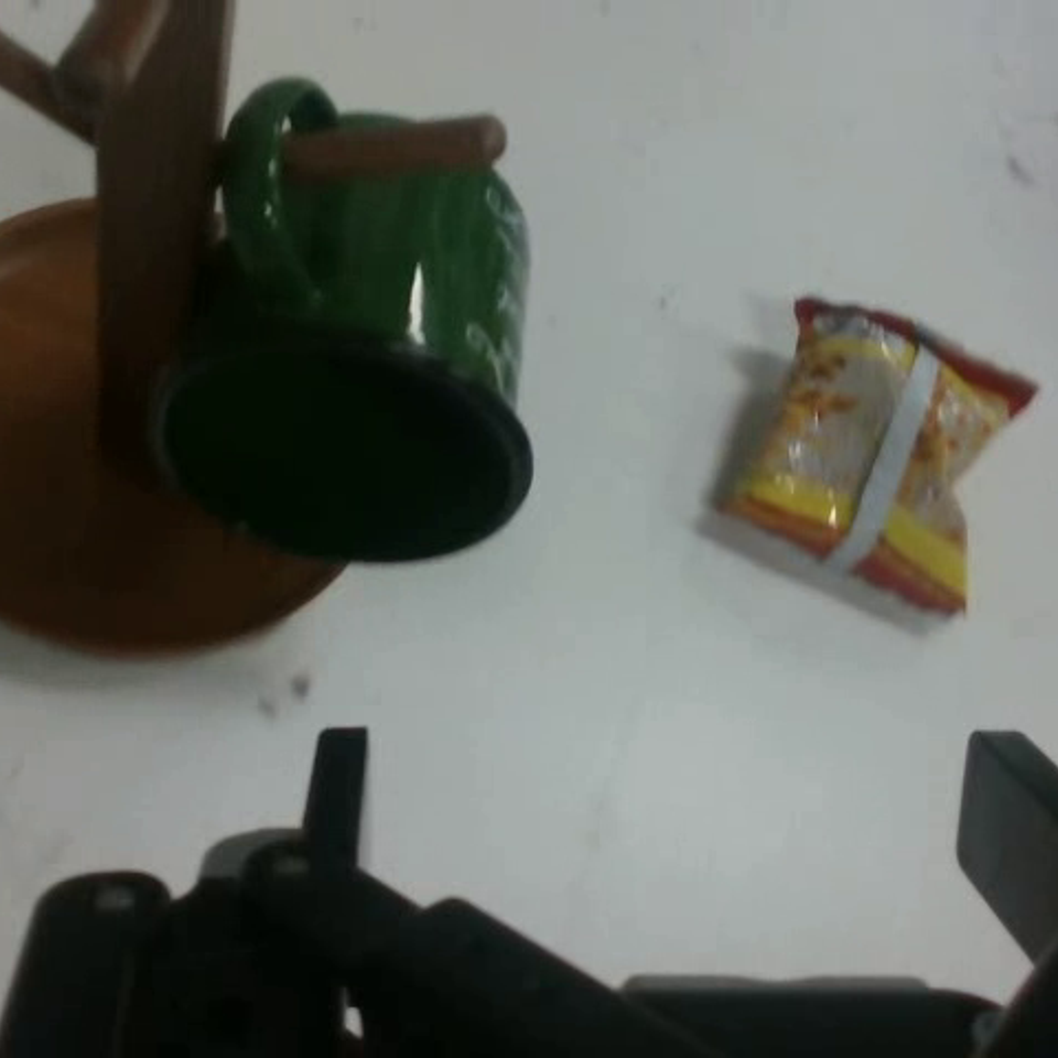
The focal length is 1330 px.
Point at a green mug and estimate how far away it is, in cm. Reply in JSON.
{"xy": [333, 413], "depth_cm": 33.8}
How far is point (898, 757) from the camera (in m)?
0.424
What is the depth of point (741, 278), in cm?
48.3
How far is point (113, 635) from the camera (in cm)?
37.2
